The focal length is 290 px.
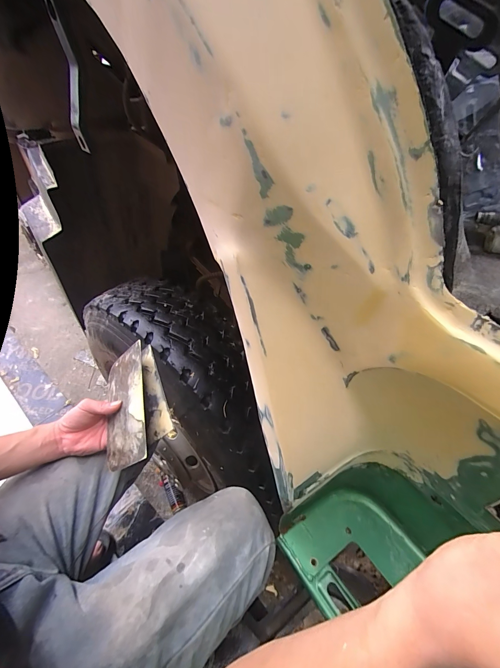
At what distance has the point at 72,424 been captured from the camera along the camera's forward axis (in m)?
0.459

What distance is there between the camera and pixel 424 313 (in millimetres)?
236

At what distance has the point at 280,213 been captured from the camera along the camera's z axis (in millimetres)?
213

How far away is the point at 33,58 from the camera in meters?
0.809

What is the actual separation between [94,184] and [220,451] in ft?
3.181

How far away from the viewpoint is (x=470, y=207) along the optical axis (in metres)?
0.288

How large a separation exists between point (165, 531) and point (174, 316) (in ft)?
1.552

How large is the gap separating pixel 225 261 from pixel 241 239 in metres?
0.028

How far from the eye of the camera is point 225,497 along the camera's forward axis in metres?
0.507

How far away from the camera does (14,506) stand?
419mm

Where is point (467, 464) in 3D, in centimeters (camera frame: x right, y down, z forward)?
(25.4, 15.3, 35.1)

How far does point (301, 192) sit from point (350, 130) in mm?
48

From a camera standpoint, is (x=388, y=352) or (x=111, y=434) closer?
(x=388, y=352)

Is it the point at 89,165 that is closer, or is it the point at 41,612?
the point at 41,612

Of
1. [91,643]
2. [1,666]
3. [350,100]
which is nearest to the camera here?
[350,100]

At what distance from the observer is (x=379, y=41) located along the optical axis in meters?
0.171

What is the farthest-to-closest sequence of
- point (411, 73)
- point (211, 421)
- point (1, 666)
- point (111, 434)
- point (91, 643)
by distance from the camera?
point (211, 421) > point (111, 434) > point (91, 643) > point (1, 666) > point (411, 73)

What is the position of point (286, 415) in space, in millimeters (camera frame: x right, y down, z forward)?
(39, 88, 316)

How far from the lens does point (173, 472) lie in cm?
94.0

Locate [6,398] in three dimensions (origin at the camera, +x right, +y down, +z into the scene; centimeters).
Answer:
(-69.9, 18.6, 81.4)

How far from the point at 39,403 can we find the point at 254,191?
37.50 inches

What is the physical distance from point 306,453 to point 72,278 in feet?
3.778

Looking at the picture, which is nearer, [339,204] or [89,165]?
[339,204]
